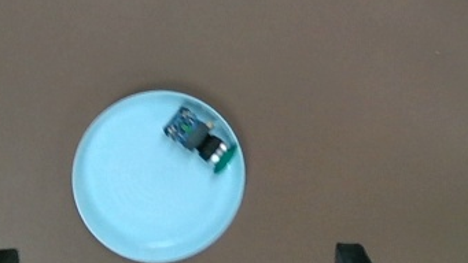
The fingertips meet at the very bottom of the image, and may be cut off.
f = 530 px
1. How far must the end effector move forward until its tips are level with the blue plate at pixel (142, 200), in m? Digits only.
0.409
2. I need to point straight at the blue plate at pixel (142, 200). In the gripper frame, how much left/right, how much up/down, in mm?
left: 70; down: 134
